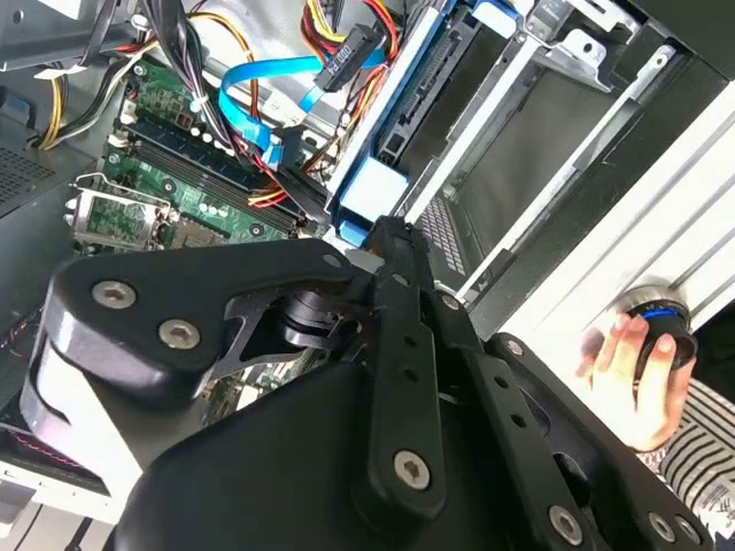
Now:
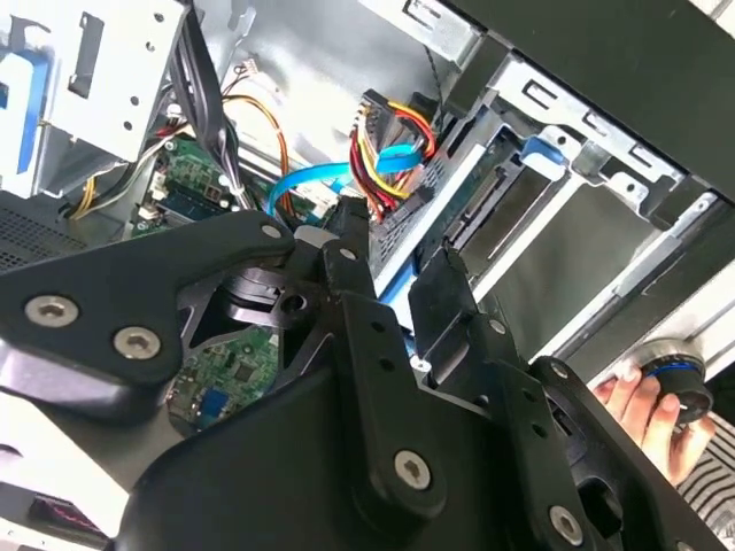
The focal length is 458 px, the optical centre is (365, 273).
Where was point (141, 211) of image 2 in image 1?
[111, 138]
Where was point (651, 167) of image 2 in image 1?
[605, 12]
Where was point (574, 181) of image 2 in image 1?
[530, 45]
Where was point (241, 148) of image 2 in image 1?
[212, 75]
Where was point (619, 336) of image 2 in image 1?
[582, 216]
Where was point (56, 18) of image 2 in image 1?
out of view
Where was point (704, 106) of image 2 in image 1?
out of view
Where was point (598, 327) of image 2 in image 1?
[561, 207]
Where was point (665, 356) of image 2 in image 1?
[650, 302]
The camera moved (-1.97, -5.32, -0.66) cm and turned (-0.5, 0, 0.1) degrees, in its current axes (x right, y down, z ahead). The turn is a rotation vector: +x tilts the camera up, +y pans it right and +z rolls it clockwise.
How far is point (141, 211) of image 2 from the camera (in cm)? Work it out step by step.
Same point in image 1: (111, 138)
Lens distortion: small
Corrected for the turn = (111, 138) rotated by (0.5, 0, -0.1) degrees = (110, 134)
Shift in y = 134 - 211 = -77 px
Pixels from centre = 134 - 273 = -139 px
Depth = (focal length * move down - pixels from centre * move ahead) / shift = (458 * (-5.32) - (-139) * (-0.66)) / (-77) = (-2436.56 - 91.74) / (-77) = -2528.3 / (-77) = 32.8 cm
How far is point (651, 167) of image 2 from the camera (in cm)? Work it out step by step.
Same point in image 1: (605, 12)
Lens distortion: small
Corrected for the turn = (605, 12) rotated by (0.5, 0, -0.1) degrees = (606, 6)
Shift in y = 6 - 167 = -161 px
Pixels from centre = 6 - 273 = -267 px
Depth = (focal length * move down - pixels from centre * move ahead) / shift = (458 * (-5.32) - (-267) * (-0.66)) / (-161) = (-2436.56 - 176.22) / (-161) = -2612.78 / (-161) = 16.2 cm
